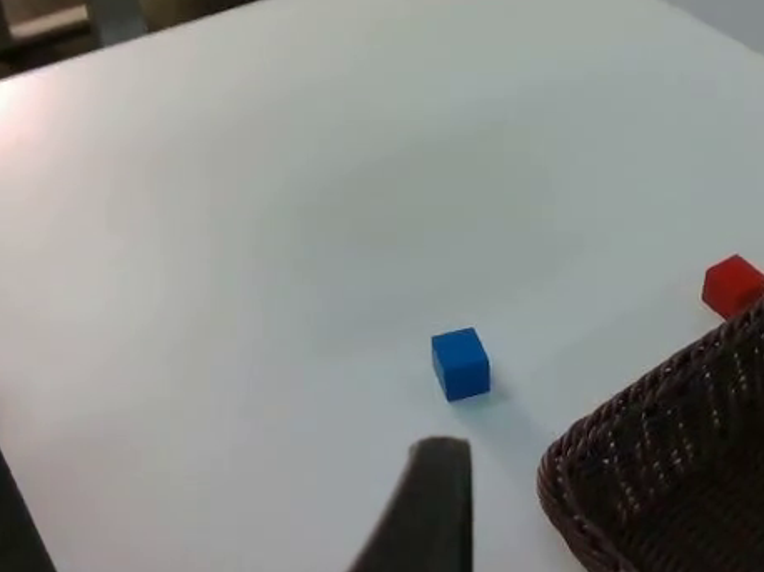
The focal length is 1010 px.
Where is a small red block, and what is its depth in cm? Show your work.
Location: (734, 287)
Edges: (711, 306), (751, 266)
Span in the image = √((751 − 711)² + (306 − 266)²) = 57 px
Real span ≈ 3.6 cm
Distance from the camera = focal length × real span ÷ span in the image = 1010 × 3.6 ÷ 57 = 63.8 cm
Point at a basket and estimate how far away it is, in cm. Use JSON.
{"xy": [714, 484], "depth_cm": 54.6}
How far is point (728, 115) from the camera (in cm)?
83.7
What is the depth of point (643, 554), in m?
0.51
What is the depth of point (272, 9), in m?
0.97
